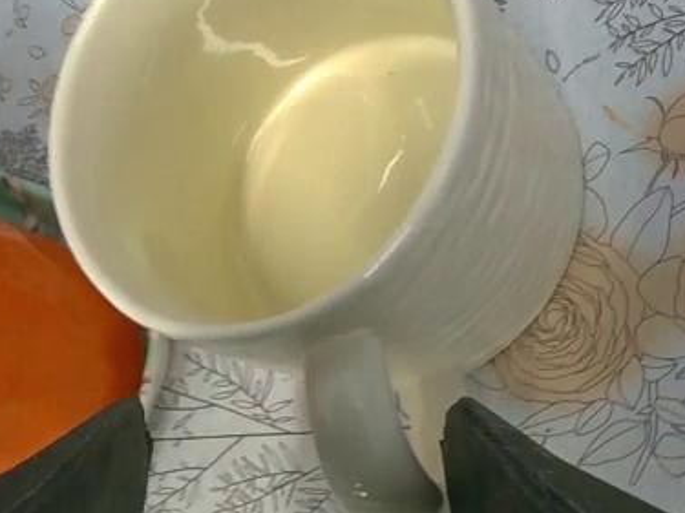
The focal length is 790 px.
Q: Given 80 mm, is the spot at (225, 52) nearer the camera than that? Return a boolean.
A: false
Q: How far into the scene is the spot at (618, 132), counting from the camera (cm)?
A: ~20.2 cm
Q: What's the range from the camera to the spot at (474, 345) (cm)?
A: ~18.3 cm
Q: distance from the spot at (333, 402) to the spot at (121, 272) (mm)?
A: ~51 mm
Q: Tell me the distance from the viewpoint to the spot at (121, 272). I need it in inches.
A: ~6.2 in
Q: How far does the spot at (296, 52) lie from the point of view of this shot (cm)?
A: ~20.3 cm
